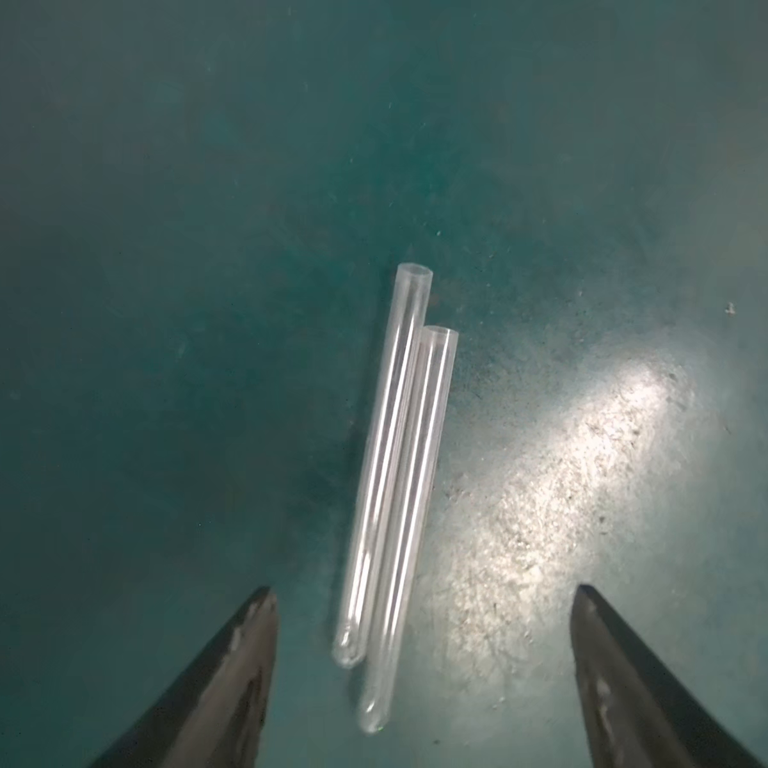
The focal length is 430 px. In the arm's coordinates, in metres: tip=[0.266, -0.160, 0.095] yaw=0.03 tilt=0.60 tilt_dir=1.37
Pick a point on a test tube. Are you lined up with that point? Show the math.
Test tube: pixel (411, 294)
Spot straight below the gripper: (391, 523)
Error right in the picture ≈ 0.008 m
Error up in the picture ≈ 0.090 m
Picture right, in the arm's axes = (cos(yaw), sin(yaw)) = (cos(0.03), sin(0.03)) = (1.000, 0.030)
Picture up, in the arm's axes = (-sin(yaw), cos(yaw)) = (-0.030, 1.000)
Move = error right × picture right + error up × picture up = 0.008 × (1.000, 0.030) + 0.090 × (-0.030, 1.000) = (0.005, 0.090) m
New position = tip + move = (0.266, -0.160) + (0.005, 0.090) = (0.271, -0.070) m
Distance to move = √(0.005² + 0.090²) = 0.090 m
Lined up (within 0.02 m)? 0.090 ≥ 0.02, so no
